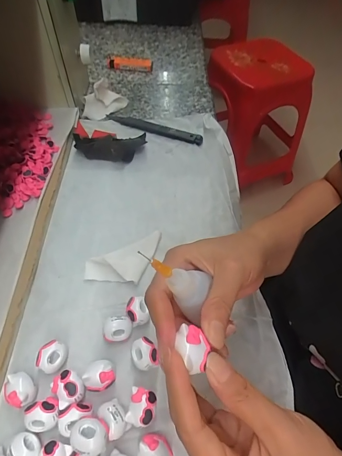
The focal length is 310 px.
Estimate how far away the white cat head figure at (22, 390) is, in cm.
24.7
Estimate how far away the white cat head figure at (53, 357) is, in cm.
26.2
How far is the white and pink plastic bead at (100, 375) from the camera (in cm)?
25.5
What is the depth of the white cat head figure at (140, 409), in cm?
24.2
